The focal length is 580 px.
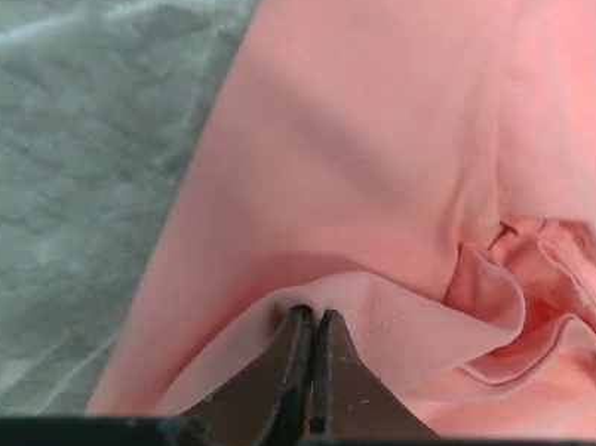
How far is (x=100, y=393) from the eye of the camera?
178mm

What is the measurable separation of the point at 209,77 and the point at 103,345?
0.084 meters

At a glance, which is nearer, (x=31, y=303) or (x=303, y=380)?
(x=303, y=380)

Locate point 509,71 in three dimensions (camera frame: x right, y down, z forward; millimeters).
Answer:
(69, -49, 186)

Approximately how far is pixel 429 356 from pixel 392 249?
0.038 meters

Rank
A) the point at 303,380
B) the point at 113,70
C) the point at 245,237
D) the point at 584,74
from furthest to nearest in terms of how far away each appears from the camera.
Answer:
the point at 584,74
the point at 245,237
the point at 113,70
the point at 303,380

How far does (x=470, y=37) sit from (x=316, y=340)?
0.364 feet

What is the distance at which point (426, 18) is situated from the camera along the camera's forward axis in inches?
6.78

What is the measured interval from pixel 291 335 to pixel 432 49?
103mm

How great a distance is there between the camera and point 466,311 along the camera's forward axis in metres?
0.207

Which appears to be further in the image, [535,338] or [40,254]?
[535,338]

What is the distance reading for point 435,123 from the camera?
18.3 cm

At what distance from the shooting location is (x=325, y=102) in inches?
6.73

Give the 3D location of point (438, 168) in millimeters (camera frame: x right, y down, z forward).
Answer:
(46, -18, 189)

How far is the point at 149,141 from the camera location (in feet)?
0.533

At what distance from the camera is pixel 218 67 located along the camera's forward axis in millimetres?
163

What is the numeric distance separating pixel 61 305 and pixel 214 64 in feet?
0.262

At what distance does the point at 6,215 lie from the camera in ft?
0.509

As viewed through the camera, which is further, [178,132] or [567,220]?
[567,220]

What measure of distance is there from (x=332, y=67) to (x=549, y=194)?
9.3cm

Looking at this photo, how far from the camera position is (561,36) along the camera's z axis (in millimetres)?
195

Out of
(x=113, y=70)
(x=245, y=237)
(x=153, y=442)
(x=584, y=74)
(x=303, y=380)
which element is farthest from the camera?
(x=584, y=74)

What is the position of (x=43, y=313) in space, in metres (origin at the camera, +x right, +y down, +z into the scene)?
(-0.071, 0.025, 0.166)
